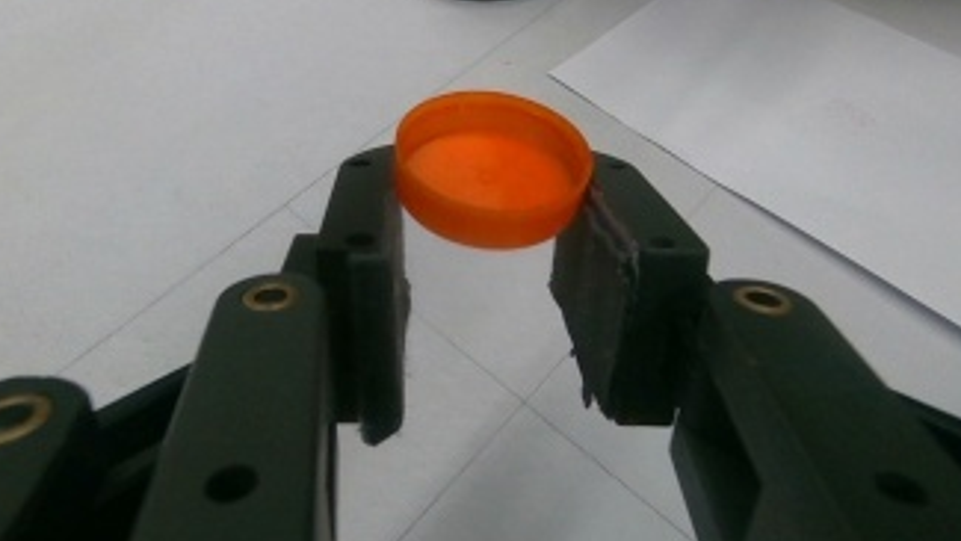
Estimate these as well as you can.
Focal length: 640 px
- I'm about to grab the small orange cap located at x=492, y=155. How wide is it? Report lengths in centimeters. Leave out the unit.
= 3.2
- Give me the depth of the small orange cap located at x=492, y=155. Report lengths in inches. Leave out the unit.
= 4.6
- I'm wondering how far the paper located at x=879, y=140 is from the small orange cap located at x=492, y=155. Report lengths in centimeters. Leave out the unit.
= 15.0
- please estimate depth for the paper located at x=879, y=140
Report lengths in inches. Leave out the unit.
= 7.7
